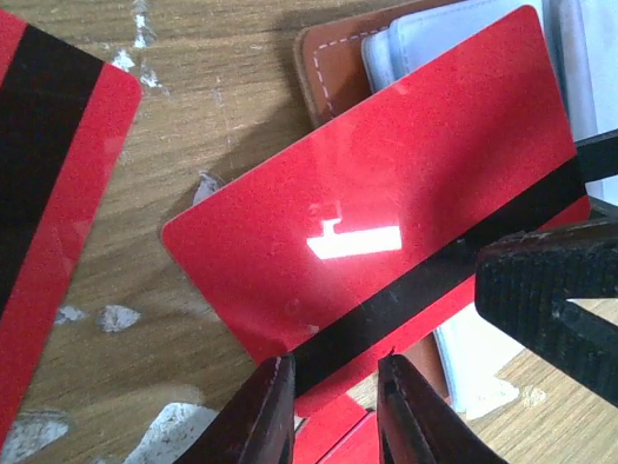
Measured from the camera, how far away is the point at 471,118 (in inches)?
3.64

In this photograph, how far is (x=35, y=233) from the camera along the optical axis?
0.072 metres

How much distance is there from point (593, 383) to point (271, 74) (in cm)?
8.1

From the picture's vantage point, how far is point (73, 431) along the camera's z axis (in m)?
0.079

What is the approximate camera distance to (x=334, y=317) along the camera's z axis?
96 millimetres

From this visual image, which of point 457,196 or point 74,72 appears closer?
point 74,72

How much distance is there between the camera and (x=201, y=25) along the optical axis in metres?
0.081

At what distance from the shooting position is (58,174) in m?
0.073

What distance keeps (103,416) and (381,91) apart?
0.251 ft

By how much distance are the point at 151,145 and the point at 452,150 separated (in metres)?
0.058

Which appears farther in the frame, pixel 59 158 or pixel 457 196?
pixel 457 196

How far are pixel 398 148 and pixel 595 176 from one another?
0.057 meters

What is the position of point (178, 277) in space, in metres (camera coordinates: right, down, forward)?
(-0.024, 0.008, 0.085)

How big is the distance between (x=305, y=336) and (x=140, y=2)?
6.8cm

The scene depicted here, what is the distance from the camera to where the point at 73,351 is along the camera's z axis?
0.255 ft

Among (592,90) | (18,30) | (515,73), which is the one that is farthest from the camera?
(592,90)

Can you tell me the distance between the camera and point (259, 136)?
0.293ft

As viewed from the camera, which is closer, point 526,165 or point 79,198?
point 79,198

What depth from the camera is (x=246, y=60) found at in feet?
0.282

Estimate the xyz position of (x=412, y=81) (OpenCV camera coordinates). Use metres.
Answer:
(0.020, -0.029, 0.087)

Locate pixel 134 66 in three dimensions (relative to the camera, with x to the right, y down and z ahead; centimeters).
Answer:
(-2.9, -2.7, 7.6)

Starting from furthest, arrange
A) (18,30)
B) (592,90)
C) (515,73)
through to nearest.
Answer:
1. (592,90)
2. (515,73)
3. (18,30)

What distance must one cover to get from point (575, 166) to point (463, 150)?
0.101ft
